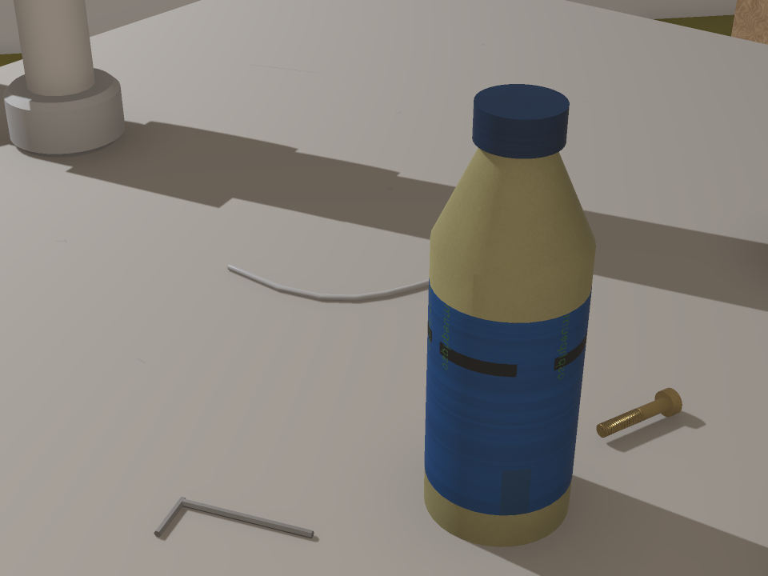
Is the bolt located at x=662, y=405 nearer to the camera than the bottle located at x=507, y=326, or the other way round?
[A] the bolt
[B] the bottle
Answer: B
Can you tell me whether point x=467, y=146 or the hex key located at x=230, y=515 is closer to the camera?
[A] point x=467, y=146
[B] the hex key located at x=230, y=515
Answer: B
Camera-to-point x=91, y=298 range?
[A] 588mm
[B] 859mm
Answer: A
